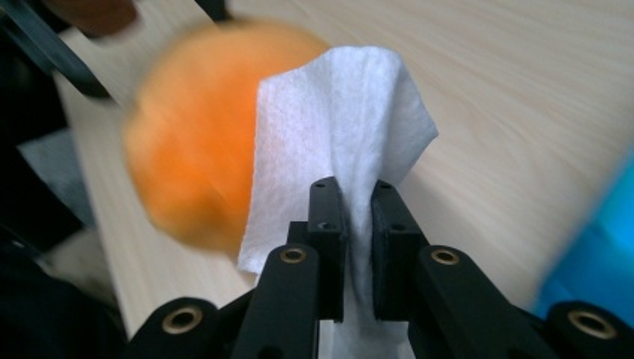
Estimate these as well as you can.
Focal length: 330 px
The camera's distance to the white crumpled wet wipe at [335, 127] comes out to 100 millimetres.
The estimated depth of the surface at [275, 99] from the camera is 110 millimetres.
The photo places the surface at [54, 272] at a depth of 308 millimetres.
The extra depth of the surface at [114, 319] over the surface at [41, 340] is 67 millimetres.
From the lens, the surface at [588, 71] is about 218 millimetres away.
The depth of the surface at [423, 335] is 64 millimetres.
